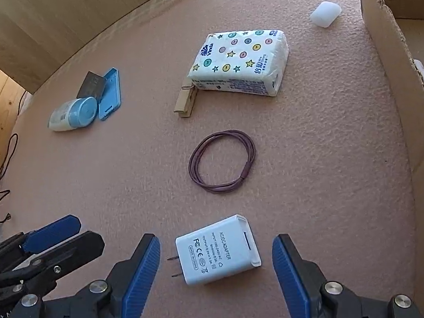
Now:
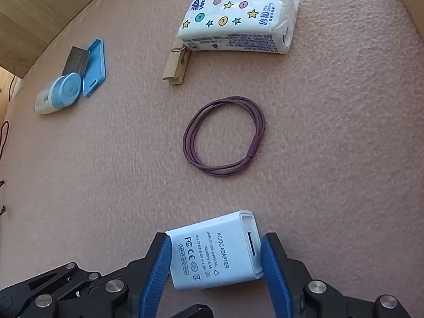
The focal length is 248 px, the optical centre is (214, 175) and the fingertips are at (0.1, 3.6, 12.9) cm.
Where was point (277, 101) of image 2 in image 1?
[266, 134]
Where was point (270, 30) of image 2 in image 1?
[262, 77]
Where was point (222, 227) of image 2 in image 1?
[223, 228]
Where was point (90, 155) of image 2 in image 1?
[103, 172]
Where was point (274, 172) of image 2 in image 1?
[260, 190]
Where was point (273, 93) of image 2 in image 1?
[263, 128]
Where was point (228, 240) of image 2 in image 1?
[229, 238]
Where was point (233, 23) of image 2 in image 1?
[234, 70]
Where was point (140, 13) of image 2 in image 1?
[153, 48]
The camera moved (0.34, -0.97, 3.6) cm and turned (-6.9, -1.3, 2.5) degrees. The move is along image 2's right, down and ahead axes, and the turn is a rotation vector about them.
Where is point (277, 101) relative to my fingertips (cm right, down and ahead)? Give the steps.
Same point in image 1: (266, 134)
Lens distortion: small
Without the rotation = (266, 134) rotated by (6.9, 1.3, -2.5) degrees = (271, 100)
Disparity in x = 271 − 277 = -6 px, too small to triangulate
Estimated depth ≈ 13.4 cm
Right of the camera ≈ 3.6 cm
Down from the camera ≈ -4.3 cm
From the fingertips = (right, down, depth) − fingertips = (3.6, -4.3, 13.4) − (0.1, 3.6, 12.9) = (3.5, -7.9, 0.5) cm
Between the fingers? no
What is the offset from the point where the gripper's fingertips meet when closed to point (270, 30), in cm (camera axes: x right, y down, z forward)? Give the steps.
Same point in image 1: (262, 77)
Lens distortion: too large to triangulate
Estimated depth ≈ 11.5 cm
Right of the camera ≈ 3.0 cm
Down from the camera ≈ -7.9 cm
From the fingertips = (right, down, depth) − fingertips = (3.0, -7.9, 11.5) − (0.1, 3.6, 12.9) = (2.9, -11.5, -1.4) cm
Between the fingers? no
